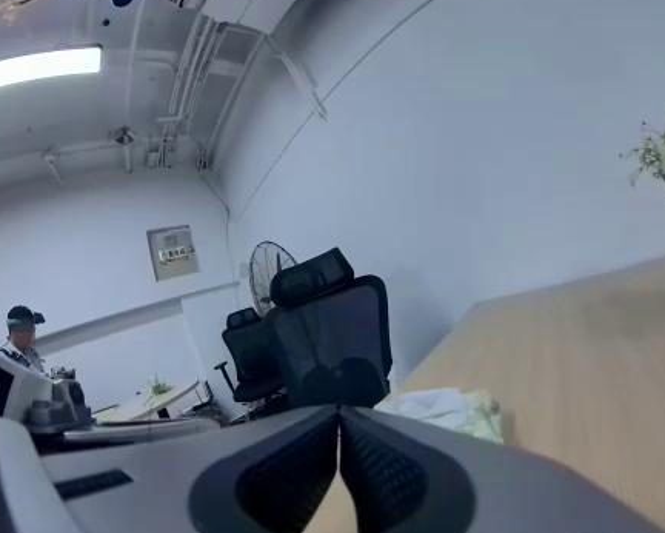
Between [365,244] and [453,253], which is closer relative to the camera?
[453,253]

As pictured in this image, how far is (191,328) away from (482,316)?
250.3 cm

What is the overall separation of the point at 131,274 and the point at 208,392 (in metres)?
1.384

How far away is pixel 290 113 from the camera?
61.89 inches

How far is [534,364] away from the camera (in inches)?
11.47

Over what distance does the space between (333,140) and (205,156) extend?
2.059 meters

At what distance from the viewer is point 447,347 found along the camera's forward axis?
20.93 inches

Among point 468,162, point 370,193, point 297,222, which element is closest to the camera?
point 468,162

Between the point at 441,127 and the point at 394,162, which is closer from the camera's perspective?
the point at 441,127

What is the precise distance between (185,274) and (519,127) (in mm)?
2797

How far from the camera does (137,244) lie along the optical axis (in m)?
2.028

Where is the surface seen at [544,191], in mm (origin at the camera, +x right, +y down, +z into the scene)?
(729, -285, 626)

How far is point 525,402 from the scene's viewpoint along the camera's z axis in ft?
0.727

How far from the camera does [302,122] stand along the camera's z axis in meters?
1.497

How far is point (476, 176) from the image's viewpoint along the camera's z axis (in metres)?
0.801

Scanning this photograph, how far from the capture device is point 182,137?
2.177 meters

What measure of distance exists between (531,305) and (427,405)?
1.921ft

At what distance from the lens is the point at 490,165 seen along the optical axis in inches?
29.71

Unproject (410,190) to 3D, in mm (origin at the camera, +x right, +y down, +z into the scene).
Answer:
(352, -357, 1027)

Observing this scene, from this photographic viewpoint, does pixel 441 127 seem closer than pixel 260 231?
Yes

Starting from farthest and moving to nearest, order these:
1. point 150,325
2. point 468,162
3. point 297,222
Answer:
point 150,325 > point 297,222 > point 468,162

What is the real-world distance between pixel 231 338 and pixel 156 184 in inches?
75.96

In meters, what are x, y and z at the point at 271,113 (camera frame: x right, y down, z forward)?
(-0.499, -1.250, 1.735)
